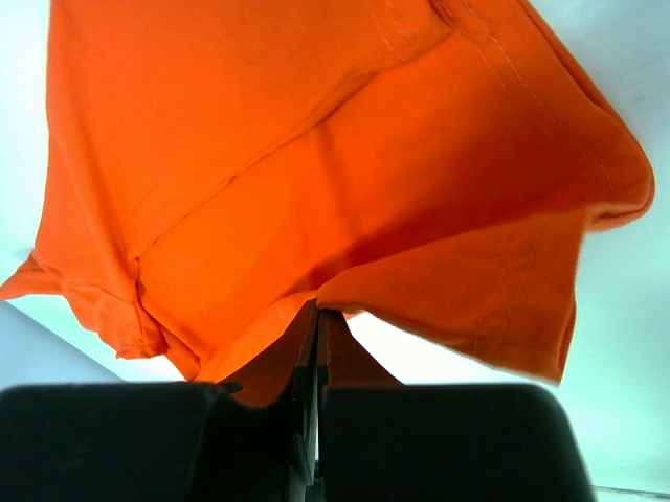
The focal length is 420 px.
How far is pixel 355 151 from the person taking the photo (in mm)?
186

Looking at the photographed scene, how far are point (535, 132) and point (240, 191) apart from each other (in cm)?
15.5

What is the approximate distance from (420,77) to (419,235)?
0.078m

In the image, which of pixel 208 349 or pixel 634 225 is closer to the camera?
pixel 634 225

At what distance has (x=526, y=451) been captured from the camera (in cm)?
3.0

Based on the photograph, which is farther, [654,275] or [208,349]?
[208,349]

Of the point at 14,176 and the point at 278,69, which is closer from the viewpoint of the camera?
the point at 278,69

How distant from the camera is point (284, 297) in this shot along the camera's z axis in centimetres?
29.6

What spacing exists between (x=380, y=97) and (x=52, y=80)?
18.3 cm

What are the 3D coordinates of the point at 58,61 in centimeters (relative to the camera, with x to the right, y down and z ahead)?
(-14.3, -9.9, 21.0)

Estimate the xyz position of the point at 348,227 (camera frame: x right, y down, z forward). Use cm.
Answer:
(0.6, -1.4, 22.3)

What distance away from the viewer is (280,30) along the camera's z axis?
15.3 centimetres

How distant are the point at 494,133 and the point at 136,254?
0.949ft

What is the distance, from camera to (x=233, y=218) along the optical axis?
0.843 feet

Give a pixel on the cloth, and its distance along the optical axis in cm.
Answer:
(345, 198), 20.8 cm

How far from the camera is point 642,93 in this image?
0.419 feet

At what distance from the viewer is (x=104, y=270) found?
1.189 feet

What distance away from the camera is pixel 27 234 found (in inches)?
17.05
